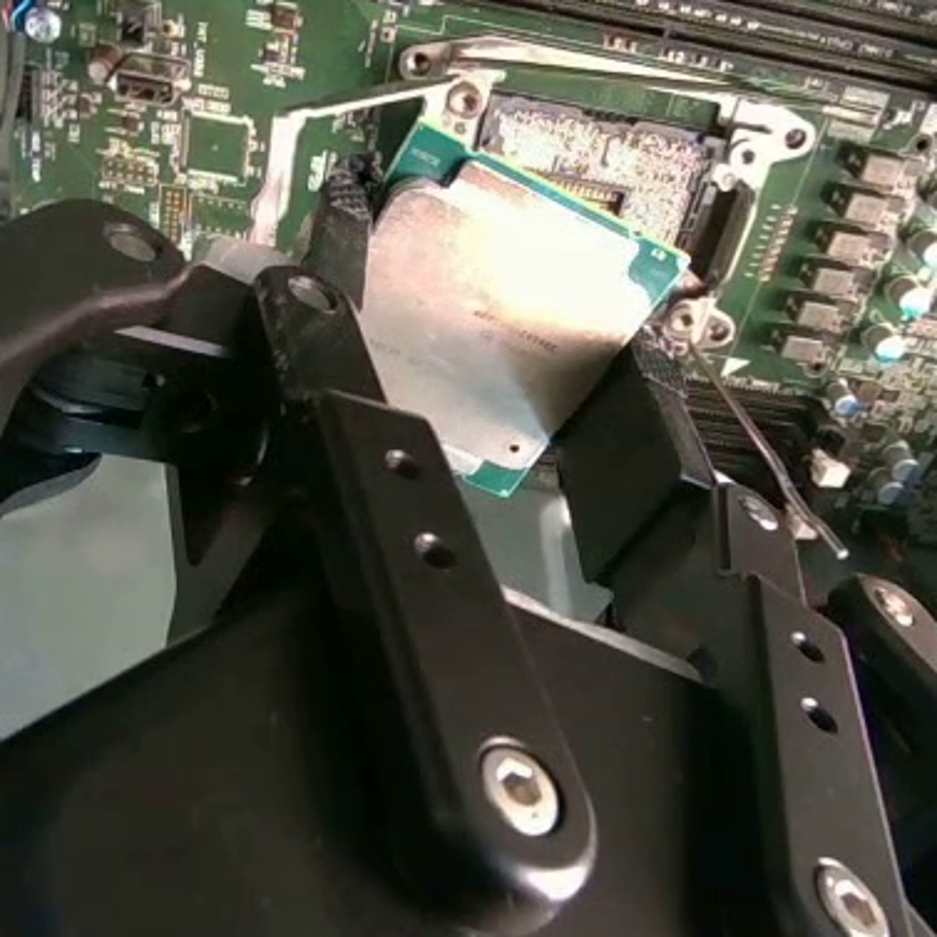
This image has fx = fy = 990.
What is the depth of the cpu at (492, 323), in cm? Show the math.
True size ≈ 4.0 cm
Edges: (368, 258), (597, 378)
Size in pixels = √((597 − 368)² + (378 − 258)²) = 259 px
Distance from the camera = focal length × true size / size in pixels = 990 × 4.0 / 259 = 15.3 cm
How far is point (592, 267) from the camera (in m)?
0.147
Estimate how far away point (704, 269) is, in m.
0.259
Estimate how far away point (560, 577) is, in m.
0.271
